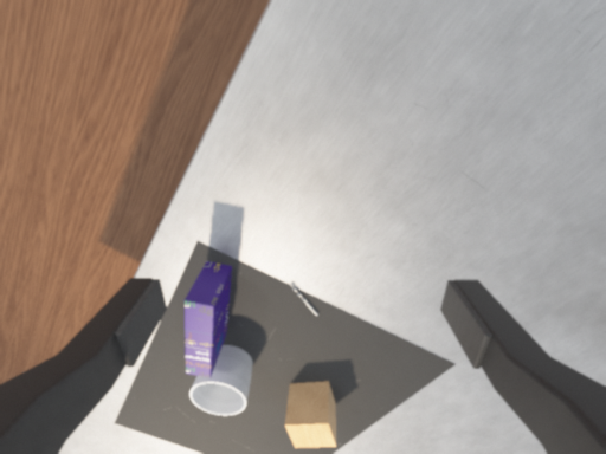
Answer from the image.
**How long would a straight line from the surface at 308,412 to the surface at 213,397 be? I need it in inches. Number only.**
4.9

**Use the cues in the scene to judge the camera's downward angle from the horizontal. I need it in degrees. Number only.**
59

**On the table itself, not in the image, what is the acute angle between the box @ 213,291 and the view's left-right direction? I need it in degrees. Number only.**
80

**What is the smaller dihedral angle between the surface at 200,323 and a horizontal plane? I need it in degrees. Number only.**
0

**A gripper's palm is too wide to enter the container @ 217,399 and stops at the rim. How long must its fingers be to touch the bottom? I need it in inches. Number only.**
2.0

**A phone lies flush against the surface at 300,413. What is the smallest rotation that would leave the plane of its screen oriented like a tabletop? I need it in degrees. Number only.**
90

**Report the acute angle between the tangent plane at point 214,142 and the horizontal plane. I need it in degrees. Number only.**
0

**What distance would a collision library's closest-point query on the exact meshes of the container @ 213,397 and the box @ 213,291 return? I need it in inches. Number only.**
0.7

